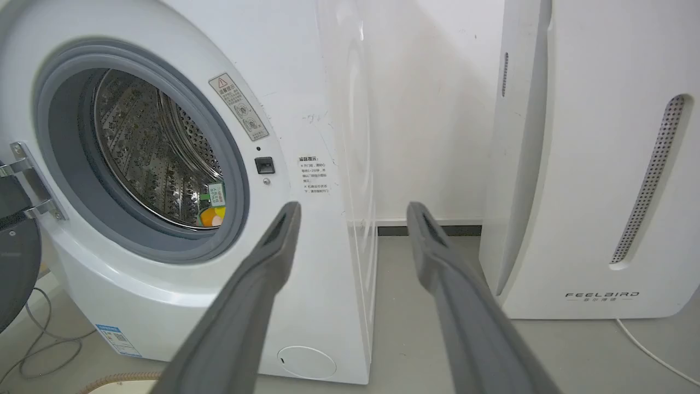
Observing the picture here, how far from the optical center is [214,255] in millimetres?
428

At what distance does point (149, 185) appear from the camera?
65.8cm

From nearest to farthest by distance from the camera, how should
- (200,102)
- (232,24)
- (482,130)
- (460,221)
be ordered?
1. (232,24)
2. (200,102)
3. (482,130)
4. (460,221)

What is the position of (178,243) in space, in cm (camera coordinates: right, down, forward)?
(-30.8, 8.6, 47.6)

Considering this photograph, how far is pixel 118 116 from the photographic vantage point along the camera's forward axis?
0.604 meters

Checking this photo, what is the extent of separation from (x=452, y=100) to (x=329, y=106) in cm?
56.6

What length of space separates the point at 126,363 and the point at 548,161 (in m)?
1.007

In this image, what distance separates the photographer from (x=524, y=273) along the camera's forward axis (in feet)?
1.758

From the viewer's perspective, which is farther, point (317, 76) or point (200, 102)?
point (200, 102)

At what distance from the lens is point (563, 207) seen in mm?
449

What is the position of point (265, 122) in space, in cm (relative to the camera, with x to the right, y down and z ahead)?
(-9.8, -8.5, 31.2)

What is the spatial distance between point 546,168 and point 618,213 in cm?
15.5

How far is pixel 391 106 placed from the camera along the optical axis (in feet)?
2.496

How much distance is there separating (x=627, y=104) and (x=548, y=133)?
0.105m

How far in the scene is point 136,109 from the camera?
0.652 metres

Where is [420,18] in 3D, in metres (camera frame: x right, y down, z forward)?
(0.172, -0.435, 0.652)

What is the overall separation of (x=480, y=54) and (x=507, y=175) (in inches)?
13.54

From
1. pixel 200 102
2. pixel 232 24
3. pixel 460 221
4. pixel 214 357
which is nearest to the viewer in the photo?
pixel 214 357

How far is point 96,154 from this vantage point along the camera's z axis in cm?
46.5

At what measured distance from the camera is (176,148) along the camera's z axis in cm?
76.1

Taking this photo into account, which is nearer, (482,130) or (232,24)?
(232,24)

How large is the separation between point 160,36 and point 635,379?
0.932 meters

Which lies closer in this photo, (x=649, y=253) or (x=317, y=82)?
(x=317, y=82)
